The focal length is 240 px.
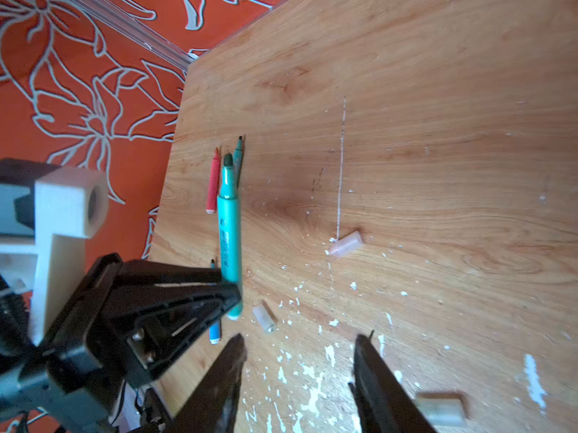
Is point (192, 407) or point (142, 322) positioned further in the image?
point (142, 322)

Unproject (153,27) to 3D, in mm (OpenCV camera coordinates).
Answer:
(-336, -442, 606)

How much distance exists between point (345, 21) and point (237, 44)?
0.927ft

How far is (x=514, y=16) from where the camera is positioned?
188 mm

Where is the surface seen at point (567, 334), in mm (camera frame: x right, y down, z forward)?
(177, 70, 149)

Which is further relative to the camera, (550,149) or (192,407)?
(550,149)

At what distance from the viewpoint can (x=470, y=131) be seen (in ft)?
0.653

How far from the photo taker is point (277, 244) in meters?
0.338

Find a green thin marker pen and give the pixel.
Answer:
(238, 159)

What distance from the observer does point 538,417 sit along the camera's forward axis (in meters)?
0.154

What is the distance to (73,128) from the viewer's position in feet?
1.855

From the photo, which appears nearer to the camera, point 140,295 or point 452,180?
point 140,295

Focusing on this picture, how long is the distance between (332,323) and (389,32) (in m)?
0.310

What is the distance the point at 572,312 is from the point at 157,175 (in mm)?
796

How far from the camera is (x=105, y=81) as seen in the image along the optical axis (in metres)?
0.594

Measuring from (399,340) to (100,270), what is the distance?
0.826 feet

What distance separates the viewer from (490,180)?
0.186 meters

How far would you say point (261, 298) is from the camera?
1.131ft
